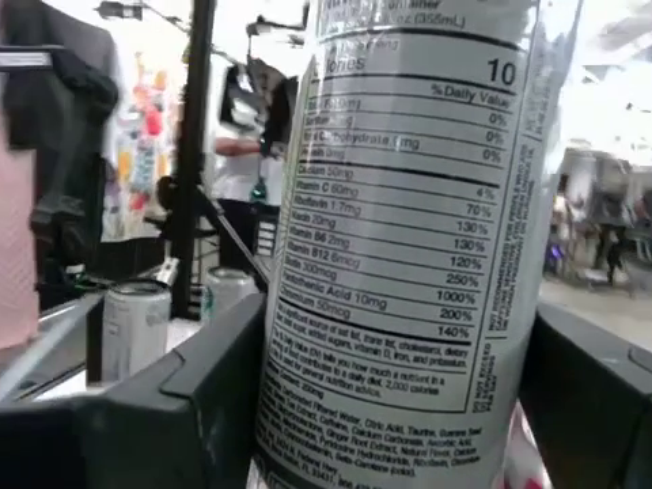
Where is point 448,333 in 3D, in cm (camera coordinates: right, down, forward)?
(1.9, 1.4, 6.7)

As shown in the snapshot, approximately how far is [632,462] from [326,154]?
64 millimetres

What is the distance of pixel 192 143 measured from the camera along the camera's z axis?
2.383 feet

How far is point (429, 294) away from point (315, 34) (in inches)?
1.90

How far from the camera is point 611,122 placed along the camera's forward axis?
421.0 centimetres

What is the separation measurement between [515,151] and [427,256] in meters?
0.02

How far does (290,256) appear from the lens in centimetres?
7.6

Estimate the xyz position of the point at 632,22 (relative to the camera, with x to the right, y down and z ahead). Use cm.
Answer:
(285.8, -207.1, 391.6)

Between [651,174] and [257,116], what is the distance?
4694mm

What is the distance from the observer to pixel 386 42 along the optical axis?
0.215 feet

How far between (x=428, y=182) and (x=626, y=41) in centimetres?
531.8

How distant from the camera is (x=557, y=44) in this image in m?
0.07

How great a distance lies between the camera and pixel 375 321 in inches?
2.65

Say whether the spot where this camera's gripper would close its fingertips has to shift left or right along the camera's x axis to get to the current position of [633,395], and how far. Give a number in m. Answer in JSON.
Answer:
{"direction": "right", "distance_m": 0.027}

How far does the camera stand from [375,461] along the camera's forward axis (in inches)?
2.73

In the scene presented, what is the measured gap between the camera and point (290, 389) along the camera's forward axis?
0.243 feet

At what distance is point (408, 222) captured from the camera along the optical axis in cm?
6.6

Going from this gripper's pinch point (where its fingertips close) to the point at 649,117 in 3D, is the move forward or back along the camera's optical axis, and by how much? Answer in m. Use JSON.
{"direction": "forward", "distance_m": 3.925}

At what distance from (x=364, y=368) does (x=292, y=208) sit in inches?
1.16

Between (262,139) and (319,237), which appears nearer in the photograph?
(319,237)

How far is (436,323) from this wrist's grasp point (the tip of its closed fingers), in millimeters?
43

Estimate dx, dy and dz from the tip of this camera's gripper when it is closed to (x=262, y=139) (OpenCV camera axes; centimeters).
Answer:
(-7.1, -11.1, 28.4)

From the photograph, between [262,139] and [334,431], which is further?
[262,139]

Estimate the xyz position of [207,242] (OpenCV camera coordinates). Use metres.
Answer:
(-0.203, -0.004, 0.767)

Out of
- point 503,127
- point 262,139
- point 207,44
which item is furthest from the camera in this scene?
point 207,44

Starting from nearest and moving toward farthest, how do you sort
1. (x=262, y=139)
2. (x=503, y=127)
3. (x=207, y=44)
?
(x=503, y=127)
(x=262, y=139)
(x=207, y=44)
